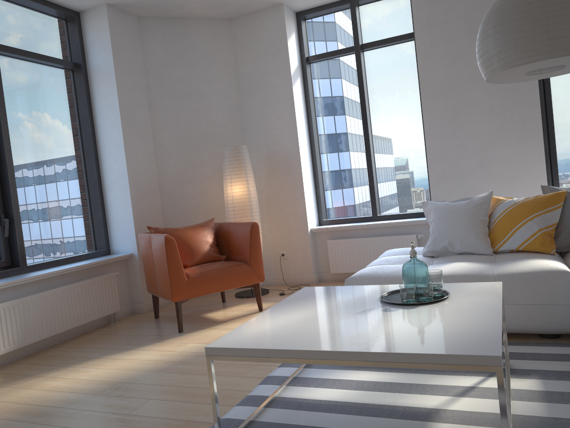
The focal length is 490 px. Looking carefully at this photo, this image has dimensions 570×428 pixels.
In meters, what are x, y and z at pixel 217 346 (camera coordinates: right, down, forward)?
(-0.27, 0.52, 1.95)

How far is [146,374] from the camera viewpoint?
10.0ft

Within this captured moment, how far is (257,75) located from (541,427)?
439 cm

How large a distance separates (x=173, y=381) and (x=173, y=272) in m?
1.16

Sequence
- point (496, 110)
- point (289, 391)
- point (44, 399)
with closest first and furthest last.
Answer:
point (289, 391)
point (44, 399)
point (496, 110)

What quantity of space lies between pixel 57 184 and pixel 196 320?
1.82 m

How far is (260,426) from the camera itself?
7.14 ft

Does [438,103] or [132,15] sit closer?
[438,103]

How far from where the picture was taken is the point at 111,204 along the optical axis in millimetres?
4892

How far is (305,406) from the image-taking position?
2318 mm

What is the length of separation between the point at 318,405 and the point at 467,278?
125 centimetres

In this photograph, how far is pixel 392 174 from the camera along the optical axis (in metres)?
5.36

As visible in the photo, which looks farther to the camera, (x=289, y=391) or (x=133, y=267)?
(x=133, y=267)

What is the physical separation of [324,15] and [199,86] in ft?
5.27

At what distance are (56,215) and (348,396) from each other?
335cm

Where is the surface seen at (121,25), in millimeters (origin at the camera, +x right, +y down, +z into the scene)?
(-1618, -1854, 4871)

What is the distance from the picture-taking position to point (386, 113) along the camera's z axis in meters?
5.33

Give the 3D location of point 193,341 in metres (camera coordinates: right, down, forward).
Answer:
(-0.67, 0.95, 3.65)

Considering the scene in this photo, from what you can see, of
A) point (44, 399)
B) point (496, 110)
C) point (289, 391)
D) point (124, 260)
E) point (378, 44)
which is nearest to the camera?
point (289, 391)

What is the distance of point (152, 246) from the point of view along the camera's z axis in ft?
13.7

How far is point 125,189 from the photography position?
480cm

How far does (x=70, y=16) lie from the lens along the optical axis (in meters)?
4.78

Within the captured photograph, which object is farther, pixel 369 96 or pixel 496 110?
pixel 369 96
